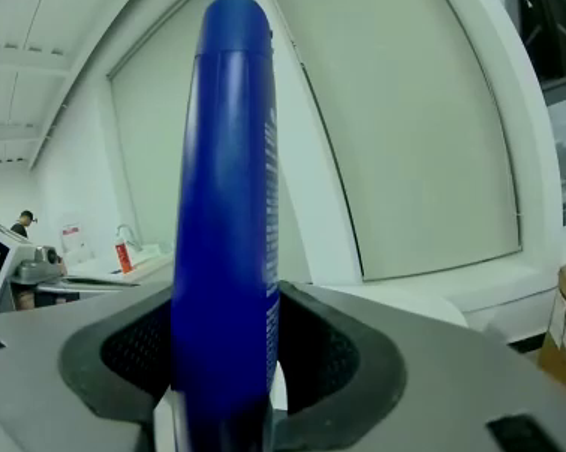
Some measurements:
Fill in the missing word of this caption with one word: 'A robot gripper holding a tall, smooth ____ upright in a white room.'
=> Canister
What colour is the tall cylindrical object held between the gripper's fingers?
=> Deep blue
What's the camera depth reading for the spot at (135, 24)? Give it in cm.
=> 108.3 cm.
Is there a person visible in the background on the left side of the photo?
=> Yes, a person's head can be seen at the far left in the background.
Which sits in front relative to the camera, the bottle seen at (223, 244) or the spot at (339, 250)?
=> That would be the bottle seen at (223, 244).
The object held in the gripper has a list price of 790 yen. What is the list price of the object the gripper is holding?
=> 790 yen
